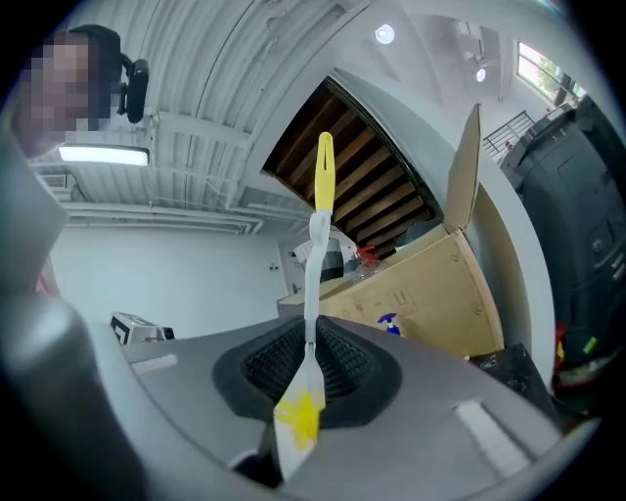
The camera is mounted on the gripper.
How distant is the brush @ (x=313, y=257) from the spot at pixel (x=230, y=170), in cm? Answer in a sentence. A string stretched from the spot at pixel (x=230, y=170) to the brush @ (x=313, y=257) would measure 211.8 cm.
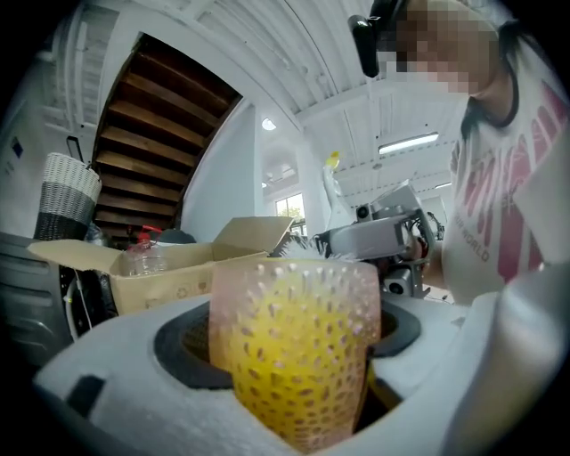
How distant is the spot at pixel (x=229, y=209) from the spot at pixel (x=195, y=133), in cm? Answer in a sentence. A string stretched from the spot at pixel (x=195, y=133) to the spot at pixel (x=229, y=209) would measure 110.1 cm.
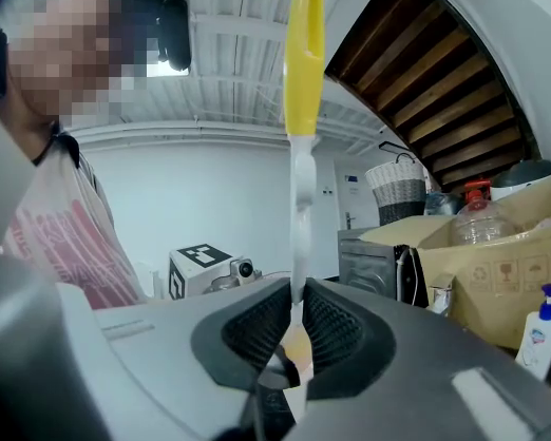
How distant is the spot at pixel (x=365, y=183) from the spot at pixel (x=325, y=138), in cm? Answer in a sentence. A string stretched from the spot at pixel (x=325, y=138) to the spot at pixel (x=365, y=183) would measure 120.4 cm.
